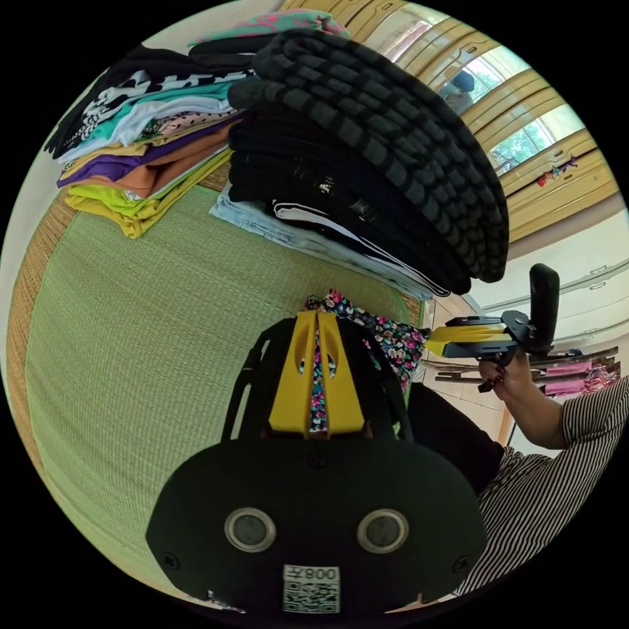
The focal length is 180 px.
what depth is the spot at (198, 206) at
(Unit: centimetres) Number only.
26.1

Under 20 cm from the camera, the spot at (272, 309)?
Nope.

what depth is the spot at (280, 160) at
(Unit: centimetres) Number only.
17.1

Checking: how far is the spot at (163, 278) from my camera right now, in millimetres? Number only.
225

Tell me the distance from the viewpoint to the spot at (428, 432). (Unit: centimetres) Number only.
28.5

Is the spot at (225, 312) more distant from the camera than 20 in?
Nope.

